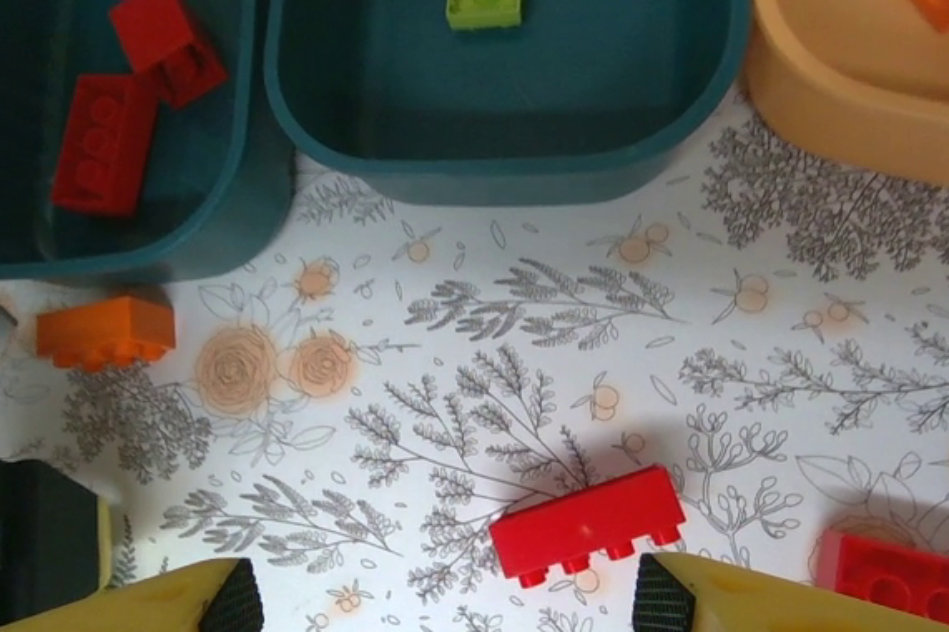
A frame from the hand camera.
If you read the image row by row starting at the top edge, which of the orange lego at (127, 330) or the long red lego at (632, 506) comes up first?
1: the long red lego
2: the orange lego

2

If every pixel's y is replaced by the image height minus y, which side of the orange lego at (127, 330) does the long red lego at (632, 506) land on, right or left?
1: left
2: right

2

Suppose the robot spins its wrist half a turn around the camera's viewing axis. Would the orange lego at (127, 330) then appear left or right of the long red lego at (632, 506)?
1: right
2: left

1

